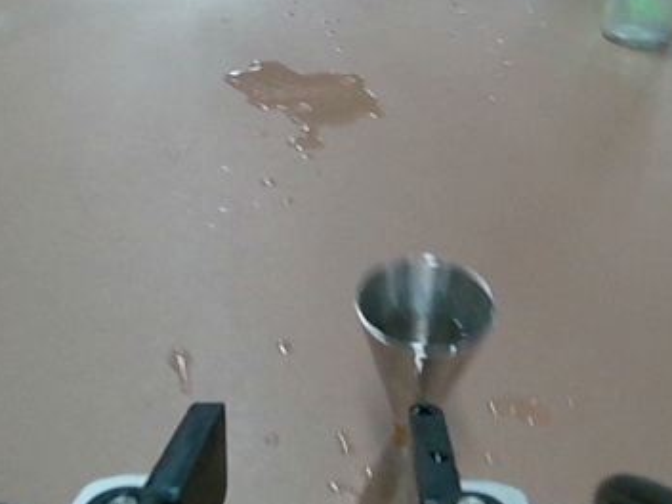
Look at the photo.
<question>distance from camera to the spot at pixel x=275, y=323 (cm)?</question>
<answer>It's 41.7 cm away.</answer>
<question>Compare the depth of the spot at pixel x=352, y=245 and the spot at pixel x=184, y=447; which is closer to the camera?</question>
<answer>It's the spot at pixel x=184, y=447.</answer>
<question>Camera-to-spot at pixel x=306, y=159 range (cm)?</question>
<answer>About 56.0 cm.</answer>
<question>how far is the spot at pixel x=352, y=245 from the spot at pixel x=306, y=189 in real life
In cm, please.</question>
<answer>The distance is about 7.2 cm.</answer>
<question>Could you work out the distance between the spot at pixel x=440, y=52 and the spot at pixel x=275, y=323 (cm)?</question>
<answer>Around 41.8 cm.</answer>
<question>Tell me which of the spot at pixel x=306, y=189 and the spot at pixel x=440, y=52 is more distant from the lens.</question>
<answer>My answer is the spot at pixel x=440, y=52.</answer>
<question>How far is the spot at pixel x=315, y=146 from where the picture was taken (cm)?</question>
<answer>That's 57.6 cm.</answer>
